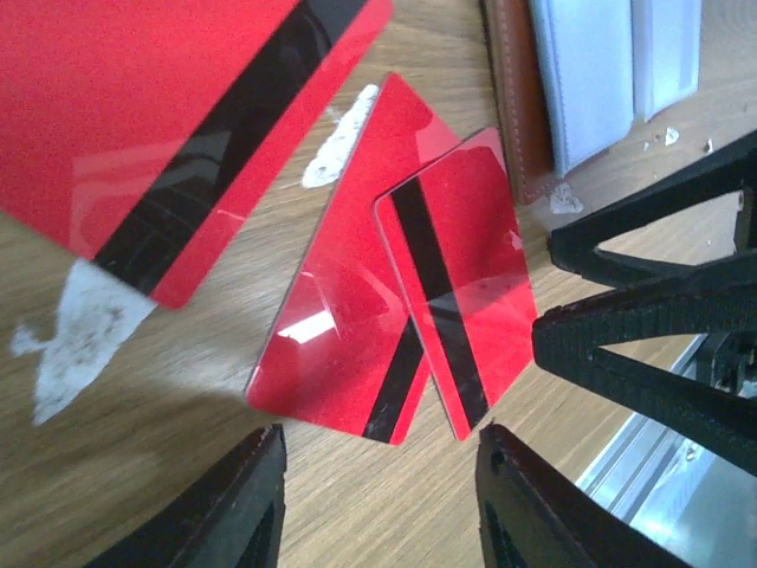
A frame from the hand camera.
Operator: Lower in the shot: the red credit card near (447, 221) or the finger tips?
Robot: The finger tips
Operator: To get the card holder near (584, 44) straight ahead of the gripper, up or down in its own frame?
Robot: Up
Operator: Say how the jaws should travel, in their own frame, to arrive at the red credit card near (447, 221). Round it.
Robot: Right 2 cm, then up 3 cm, then forward 6 cm
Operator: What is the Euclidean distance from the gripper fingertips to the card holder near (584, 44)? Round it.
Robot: 14 cm
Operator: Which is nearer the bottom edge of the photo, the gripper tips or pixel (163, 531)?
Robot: Pixel (163, 531)
